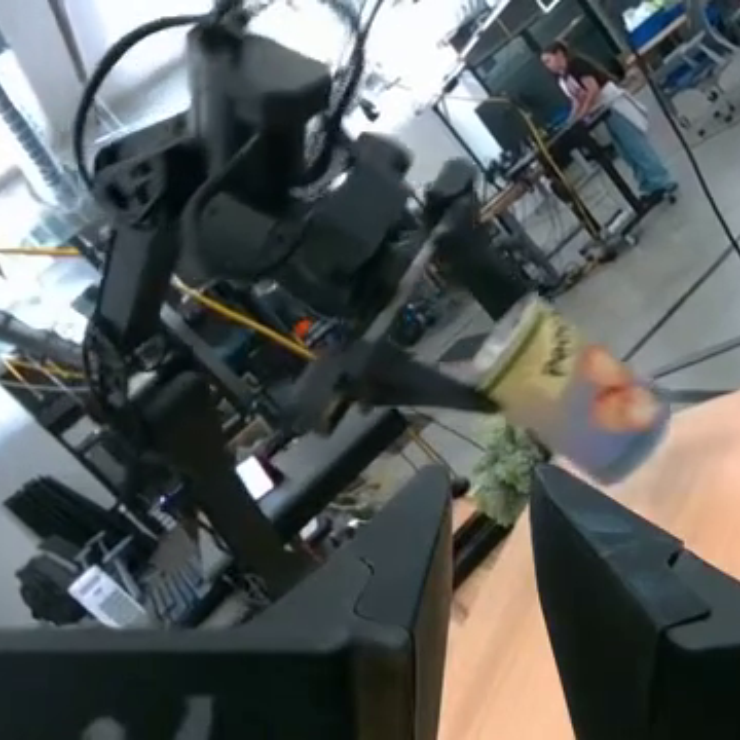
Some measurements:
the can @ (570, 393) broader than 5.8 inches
No.

